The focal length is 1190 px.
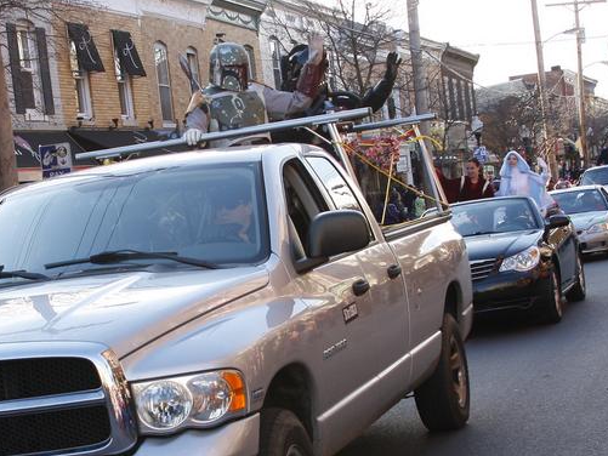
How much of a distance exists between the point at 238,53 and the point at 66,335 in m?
6.67

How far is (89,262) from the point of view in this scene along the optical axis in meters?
5.31

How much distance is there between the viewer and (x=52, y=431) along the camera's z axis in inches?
162

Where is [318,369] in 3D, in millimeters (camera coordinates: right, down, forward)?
(63, 616, 5167)

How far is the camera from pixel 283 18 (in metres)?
40.0

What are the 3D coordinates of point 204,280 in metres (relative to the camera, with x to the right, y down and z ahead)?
(-0.41, 0.22, 4.89)

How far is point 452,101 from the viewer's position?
57.1 metres

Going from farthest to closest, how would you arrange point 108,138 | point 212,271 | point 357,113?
1. point 108,138
2. point 357,113
3. point 212,271

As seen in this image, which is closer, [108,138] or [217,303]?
[217,303]

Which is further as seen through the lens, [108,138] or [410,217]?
[108,138]

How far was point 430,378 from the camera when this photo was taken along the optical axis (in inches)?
303

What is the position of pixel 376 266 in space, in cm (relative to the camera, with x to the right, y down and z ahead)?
(38, 20, 633)

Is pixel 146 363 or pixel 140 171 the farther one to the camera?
pixel 140 171

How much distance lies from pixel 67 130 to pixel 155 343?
76.0 feet

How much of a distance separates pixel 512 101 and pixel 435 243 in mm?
46763

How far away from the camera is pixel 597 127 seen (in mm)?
80676

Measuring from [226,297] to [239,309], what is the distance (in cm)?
7

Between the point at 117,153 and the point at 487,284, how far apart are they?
6.39 meters

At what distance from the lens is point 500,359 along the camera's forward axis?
1134 cm

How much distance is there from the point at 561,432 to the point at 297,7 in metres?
32.6

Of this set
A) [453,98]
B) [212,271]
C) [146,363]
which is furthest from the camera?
[453,98]

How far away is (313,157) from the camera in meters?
6.58

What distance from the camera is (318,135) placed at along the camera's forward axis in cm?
776
